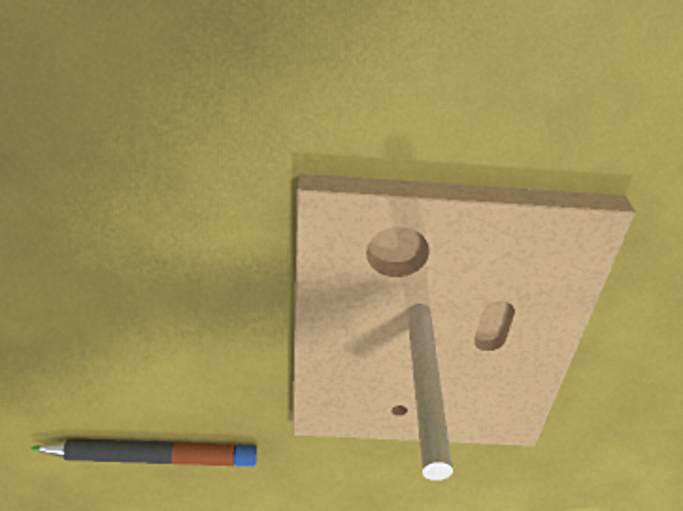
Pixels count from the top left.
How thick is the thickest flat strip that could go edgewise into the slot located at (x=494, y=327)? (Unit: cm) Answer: Around 1.2 cm
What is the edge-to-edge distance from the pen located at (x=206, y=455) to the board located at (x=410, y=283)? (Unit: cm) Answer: Around 2.6 cm
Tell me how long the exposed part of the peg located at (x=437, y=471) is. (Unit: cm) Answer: Around 6.6 cm
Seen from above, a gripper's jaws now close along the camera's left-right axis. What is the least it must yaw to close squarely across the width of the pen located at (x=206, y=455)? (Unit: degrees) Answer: Around 88 degrees
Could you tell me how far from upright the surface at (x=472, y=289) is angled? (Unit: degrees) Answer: Around 90 degrees
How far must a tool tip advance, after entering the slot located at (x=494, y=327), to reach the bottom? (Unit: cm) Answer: Around 0.6 cm
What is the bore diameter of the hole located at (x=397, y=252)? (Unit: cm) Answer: Around 2.1 cm
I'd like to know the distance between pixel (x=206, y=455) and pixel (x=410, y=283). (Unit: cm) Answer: Around 13.4 cm
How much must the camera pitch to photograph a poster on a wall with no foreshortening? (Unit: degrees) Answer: Around 53 degrees
